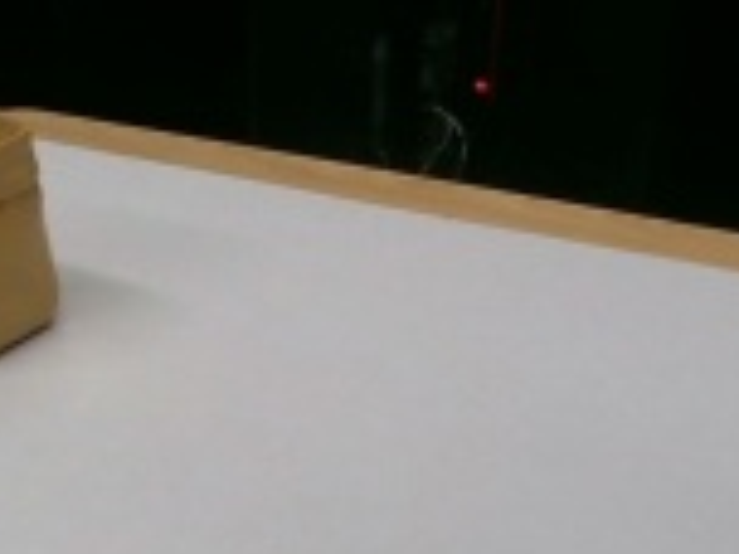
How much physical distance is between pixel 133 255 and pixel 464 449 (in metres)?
0.203

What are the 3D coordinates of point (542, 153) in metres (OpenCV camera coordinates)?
(0.318, -0.226, 2.009)

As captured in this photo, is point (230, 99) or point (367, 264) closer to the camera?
point (367, 264)

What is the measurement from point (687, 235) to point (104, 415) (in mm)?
305

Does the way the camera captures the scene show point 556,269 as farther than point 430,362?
Yes

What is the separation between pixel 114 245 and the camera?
0.472 m

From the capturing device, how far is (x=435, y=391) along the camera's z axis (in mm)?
357

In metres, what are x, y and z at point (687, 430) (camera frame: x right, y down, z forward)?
(0.100, 0.049, 0.334)

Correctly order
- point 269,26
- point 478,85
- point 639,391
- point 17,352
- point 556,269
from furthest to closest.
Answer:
1. point 478,85
2. point 269,26
3. point 556,269
4. point 17,352
5. point 639,391

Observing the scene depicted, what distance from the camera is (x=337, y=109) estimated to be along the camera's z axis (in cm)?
169.8

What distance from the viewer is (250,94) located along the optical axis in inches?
64.91

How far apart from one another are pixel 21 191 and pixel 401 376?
0.484 ft

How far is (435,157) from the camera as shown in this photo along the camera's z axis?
6.791 feet

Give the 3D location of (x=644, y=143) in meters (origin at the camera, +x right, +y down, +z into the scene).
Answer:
(0.437, -0.210, 1.737)

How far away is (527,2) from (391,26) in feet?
1.169

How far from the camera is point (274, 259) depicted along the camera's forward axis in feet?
1.499

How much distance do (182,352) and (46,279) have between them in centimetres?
6.0

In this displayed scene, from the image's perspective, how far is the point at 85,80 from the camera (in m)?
1.470

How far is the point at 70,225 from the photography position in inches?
19.54

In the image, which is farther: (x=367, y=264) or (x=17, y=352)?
(x=367, y=264)

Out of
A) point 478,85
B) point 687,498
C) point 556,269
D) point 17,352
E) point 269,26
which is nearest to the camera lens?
point 687,498

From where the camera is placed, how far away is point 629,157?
5.814ft

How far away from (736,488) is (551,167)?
1.707m
